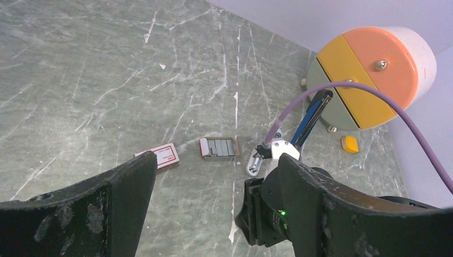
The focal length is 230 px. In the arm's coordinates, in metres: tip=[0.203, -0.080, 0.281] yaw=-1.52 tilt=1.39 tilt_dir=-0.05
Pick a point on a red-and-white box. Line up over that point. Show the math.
Red-and-white box: pixel (164, 151)
Going straight down, the gripper lands at: (144, 210)
Error right in the picture ~ 0.016 m
Error up in the picture ~ 0.098 m
Picture right, in the arm's axes = (cos(yaw), sin(yaw)) = (cos(-1.52), sin(-1.52)) = (0.051, -0.999)
Picture up, in the arm's axes = (-sin(yaw), cos(yaw)) = (0.999, 0.051)
Move = error right * picture right + error up * picture up = 0.016 * (0.051, -0.999) + 0.098 * (0.999, 0.051) = (0.099, -0.011) m
Goal = tip + move = (0.203, -0.080) + (0.099, -0.011) = (0.302, -0.091) m
Length of the move = sqrt(0.099**2 + (-0.011)**2) = 0.100 m
Lined up already (within 0.02 m)? 0.100 >= 0.02, so no
